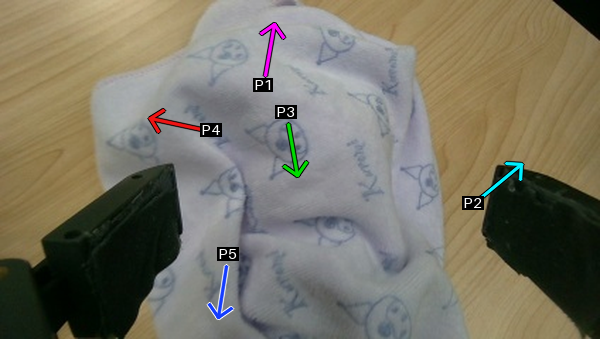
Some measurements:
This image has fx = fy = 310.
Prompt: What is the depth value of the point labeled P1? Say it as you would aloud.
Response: One hundred sixty millimetres

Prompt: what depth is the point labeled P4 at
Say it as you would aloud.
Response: One hundred forty-one millimetres

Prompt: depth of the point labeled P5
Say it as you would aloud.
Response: One hundred twenty-one millimetres

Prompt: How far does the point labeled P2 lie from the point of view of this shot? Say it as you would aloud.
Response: Two hundred twenty-eight millimetres

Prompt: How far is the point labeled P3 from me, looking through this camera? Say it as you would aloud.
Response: One hundred thirty-six millimetres

